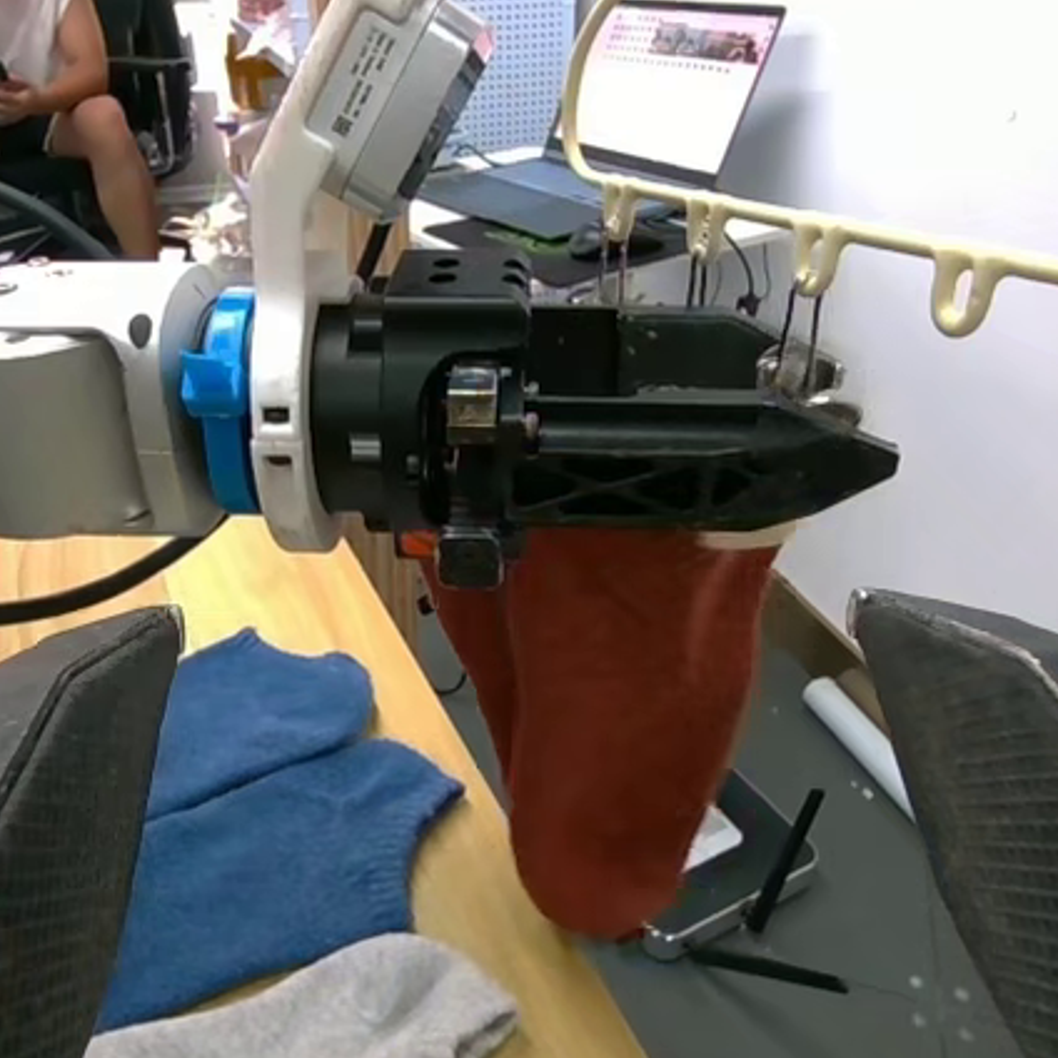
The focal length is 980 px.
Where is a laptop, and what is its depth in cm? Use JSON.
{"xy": [677, 66], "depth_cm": 123.8}
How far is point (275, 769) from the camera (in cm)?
42.5
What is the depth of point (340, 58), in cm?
17.7
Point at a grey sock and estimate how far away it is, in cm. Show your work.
Pixel: (373, 1039)
Opposite edges: (123, 1030), (512, 1030)
Size in the image = 512 − 123 = 389 px
Physical size ≈ 12.7 cm
Distance from the camera = focal length × physical size / size in the image = 980 × 12.7 / 389 = 32.0 cm
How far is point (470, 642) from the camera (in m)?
0.33
